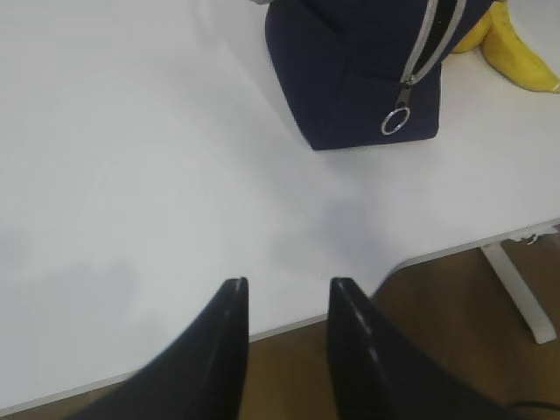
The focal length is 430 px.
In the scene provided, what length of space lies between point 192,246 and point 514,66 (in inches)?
17.11

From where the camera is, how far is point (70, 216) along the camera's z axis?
0.380m

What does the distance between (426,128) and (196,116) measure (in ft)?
0.800

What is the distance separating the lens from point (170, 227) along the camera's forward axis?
382 mm

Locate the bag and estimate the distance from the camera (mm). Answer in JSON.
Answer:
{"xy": [350, 79], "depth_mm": 376}

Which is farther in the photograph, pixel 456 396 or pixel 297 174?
pixel 297 174

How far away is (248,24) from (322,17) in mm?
224

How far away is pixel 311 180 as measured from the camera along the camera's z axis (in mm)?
425

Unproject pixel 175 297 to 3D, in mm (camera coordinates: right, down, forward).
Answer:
(-84, 82, 346)

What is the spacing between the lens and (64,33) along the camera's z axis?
1.727 feet

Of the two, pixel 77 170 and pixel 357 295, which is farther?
pixel 77 170

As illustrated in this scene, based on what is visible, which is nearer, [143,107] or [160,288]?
[160,288]

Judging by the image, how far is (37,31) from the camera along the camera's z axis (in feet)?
1.721

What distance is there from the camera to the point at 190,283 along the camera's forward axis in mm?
354

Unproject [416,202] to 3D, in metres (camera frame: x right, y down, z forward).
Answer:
(0.133, 0.007, 0.420)

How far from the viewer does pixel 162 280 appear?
353 mm

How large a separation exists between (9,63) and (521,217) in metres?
0.568

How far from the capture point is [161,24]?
55.3 cm
